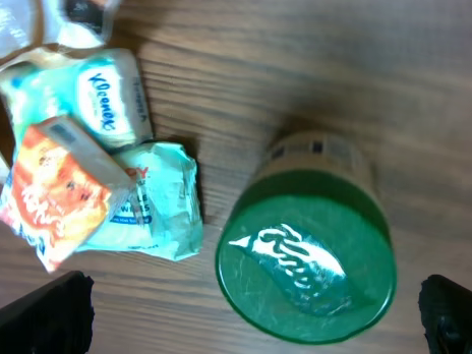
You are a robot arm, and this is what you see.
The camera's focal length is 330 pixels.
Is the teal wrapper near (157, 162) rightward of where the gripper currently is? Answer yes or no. No.
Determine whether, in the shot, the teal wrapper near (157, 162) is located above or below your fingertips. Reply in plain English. The teal wrapper near (157, 162) appears above the fingertips in the shot.
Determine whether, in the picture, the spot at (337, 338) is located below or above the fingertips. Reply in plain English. In the picture, the spot at (337, 338) is below the fingertips.
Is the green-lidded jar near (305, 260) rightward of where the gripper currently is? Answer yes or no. Yes.
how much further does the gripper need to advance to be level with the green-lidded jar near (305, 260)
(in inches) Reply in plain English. The axial distance from the jaws to the green-lidded jar near (305, 260) is 0.5 in.
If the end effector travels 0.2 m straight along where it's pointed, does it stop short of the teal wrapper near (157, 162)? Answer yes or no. No.
